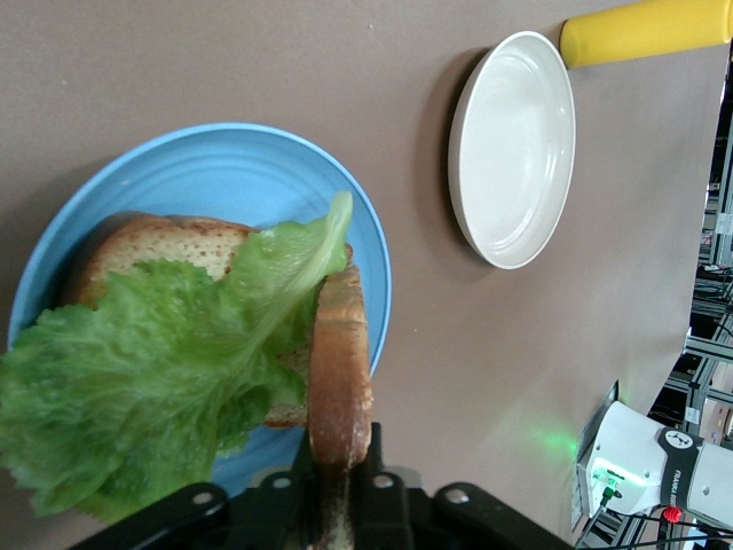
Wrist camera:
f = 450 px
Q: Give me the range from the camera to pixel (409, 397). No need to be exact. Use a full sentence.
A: Pixel (409, 397) sits 38 cm from the camera.
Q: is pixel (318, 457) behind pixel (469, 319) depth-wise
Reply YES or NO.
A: NO.
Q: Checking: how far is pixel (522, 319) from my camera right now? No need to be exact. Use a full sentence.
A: The camera sees pixel (522, 319) at a depth of 51 cm.
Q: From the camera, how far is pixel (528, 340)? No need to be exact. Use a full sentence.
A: Pixel (528, 340) lies at roughly 53 cm from the camera.
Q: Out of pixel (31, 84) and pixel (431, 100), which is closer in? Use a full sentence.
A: Between pixel (31, 84) and pixel (431, 100), the one that comes first in depth is pixel (31, 84).
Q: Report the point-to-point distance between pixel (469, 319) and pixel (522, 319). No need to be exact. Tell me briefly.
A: Straight-line distance, pixel (469, 319) to pixel (522, 319): 11 cm.
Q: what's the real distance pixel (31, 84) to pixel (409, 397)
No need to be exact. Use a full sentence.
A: The real-world distance between pixel (31, 84) and pixel (409, 397) is approximately 32 cm.
